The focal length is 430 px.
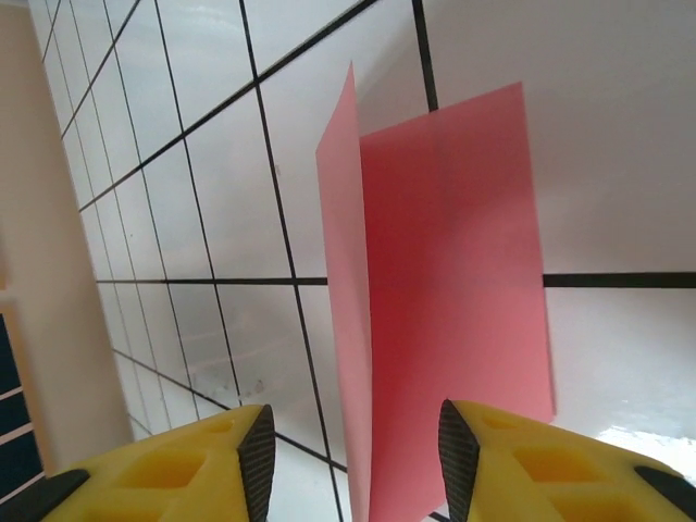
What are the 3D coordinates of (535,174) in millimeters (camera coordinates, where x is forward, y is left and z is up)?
(118, -52, 25)

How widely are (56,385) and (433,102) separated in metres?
0.683

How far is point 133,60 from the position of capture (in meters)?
0.326

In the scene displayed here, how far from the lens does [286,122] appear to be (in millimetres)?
198

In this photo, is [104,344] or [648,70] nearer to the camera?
[648,70]

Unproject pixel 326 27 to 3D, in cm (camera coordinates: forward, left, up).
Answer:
(16.6, 0.8, 9.2)

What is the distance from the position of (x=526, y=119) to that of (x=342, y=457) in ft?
0.598

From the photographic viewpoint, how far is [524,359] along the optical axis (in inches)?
5.19

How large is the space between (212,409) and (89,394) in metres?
0.390

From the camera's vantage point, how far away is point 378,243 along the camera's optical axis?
168 millimetres

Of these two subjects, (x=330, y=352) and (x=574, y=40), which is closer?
(x=574, y=40)

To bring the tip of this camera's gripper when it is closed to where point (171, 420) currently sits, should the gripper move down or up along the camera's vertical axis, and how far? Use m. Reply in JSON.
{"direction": "down", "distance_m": 0.132}

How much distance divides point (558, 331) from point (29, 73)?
29.30 inches

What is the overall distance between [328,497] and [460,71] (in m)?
0.223

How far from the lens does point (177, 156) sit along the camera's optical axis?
29.9 cm

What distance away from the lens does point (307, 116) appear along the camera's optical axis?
186mm

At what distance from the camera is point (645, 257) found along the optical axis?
0.103 m

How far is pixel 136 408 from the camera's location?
1.914ft

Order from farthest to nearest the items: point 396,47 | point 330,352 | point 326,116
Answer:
point 330,352 > point 326,116 > point 396,47

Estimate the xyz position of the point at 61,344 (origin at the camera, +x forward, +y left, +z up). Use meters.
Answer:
(0.609, 0.410, -0.112)

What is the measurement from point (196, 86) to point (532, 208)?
0.218 metres

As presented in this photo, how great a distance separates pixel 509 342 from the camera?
134mm

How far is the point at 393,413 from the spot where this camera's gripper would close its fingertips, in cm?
9.5

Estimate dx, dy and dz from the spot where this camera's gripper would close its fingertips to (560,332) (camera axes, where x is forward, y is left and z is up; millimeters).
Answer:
(29, -59, 15)

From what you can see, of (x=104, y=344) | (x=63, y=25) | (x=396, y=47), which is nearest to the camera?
(x=396, y=47)

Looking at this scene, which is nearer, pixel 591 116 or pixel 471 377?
pixel 591 116

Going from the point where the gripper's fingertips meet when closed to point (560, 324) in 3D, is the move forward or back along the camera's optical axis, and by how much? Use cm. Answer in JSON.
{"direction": "forward", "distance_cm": 2.9}
